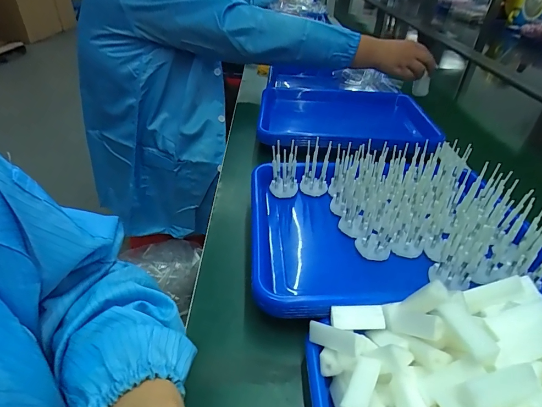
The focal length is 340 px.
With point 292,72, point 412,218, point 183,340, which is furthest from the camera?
point 292,72

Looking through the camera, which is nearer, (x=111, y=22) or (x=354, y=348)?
(x=354, y=348)

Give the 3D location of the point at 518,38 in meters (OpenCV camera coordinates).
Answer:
(1.238, -0.825, 1.710)

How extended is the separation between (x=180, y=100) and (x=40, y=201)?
792 mm

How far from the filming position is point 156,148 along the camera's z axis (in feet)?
3.220

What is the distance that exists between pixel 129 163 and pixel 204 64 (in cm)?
37.2

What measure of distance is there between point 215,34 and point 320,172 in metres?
0.523

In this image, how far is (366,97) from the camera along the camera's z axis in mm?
783

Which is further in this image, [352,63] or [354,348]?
[352,63]

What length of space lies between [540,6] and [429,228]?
85.14 inches

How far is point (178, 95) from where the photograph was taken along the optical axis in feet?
3.160

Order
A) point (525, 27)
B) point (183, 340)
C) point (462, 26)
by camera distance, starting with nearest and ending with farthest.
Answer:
1. point (183, 340)
2. point (525, 27)
3. point (462, 26)

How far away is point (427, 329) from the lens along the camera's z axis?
25.9 cm

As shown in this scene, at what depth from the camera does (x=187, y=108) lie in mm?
972

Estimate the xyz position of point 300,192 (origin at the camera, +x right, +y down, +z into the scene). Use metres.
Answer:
(0.043, -0.015, 0.485)

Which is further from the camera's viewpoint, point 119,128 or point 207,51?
point 119,128

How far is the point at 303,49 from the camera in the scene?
83.6 cm

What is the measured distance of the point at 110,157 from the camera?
1062 millimetres

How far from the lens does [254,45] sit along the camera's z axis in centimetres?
79.7

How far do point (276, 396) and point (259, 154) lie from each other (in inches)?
18.18

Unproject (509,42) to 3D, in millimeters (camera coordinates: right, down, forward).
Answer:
(1252, -848, 1794)

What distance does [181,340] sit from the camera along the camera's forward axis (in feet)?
0.788

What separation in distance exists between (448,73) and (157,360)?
2452 millimetres
